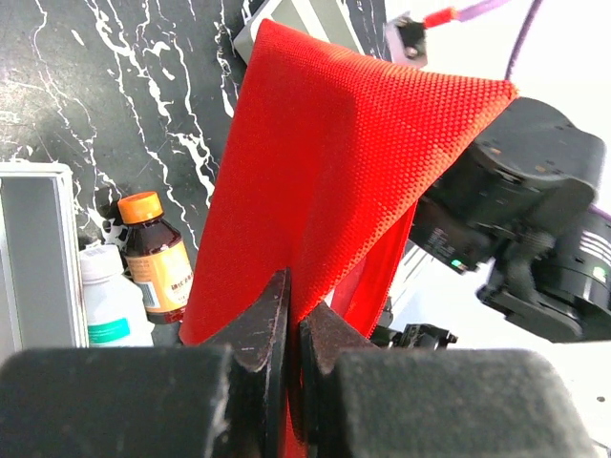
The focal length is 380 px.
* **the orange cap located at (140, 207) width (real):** 2.8 centimetres
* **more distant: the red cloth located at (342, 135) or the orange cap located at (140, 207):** the orange cap
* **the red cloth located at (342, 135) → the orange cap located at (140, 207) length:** 20.8 centimetres
